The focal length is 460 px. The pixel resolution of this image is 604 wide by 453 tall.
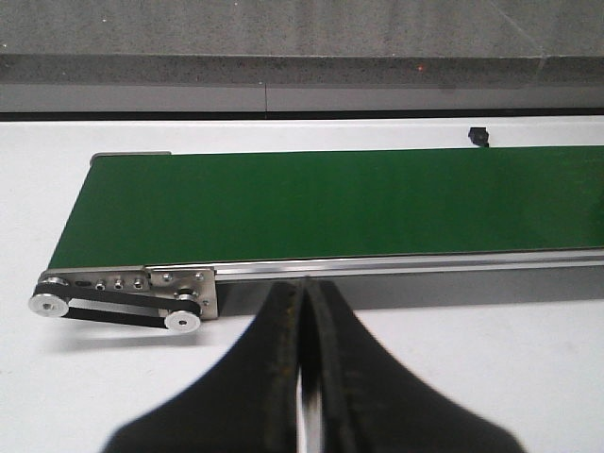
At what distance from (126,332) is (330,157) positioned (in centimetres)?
25.3

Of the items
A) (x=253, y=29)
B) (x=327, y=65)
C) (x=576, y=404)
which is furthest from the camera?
(x=253, y=29)

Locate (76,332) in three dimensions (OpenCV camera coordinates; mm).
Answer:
(-192, 108, 396)

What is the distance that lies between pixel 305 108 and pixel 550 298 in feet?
1.29

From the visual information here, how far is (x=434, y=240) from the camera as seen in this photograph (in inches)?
15.52

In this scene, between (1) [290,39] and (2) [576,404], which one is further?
(1) [290,39]

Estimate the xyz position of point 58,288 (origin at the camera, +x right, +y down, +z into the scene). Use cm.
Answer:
(-18.0, 6.1, 34.3)

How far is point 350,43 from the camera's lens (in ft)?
2.07

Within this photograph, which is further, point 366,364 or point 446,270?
point 446,270

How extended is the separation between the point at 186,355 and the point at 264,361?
1.086ft

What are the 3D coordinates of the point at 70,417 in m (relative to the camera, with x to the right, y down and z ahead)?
(-0.171, 0.156, 0.343)

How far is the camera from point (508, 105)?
678mm

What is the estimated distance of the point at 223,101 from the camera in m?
0.65

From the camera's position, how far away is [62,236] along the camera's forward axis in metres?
0.39

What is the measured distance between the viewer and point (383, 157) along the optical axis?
0.48m

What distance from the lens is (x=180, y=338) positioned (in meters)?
0.39

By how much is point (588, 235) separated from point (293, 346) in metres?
0.40

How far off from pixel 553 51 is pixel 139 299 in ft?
1.97

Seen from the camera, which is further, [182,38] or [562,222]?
[182,38]

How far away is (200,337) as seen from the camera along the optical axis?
1.298ft

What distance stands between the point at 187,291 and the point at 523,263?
0.28 metres

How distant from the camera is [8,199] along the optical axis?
517 mm

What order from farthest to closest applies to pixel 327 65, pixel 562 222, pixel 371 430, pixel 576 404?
pixel 327 65 > pixel 562 222 > pixel 576 404 > pixel 371 430
